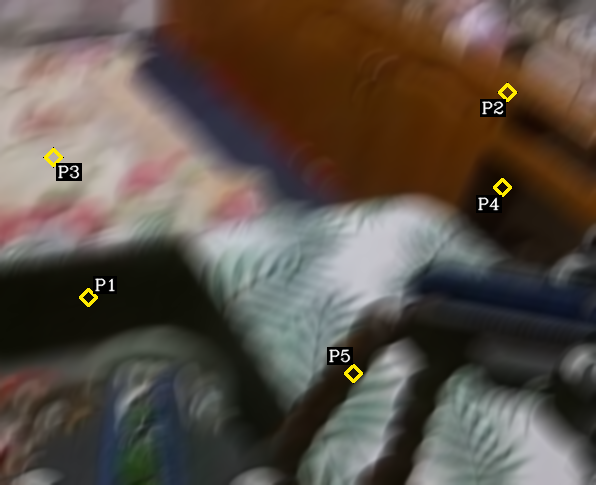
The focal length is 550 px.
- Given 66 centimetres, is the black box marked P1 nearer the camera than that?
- Yes.
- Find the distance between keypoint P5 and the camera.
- 15.8 centimetres.
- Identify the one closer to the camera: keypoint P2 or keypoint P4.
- Keypoint P2.
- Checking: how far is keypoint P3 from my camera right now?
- 89.7 centimetres.
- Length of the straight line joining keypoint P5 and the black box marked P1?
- 16.5 centimetres.
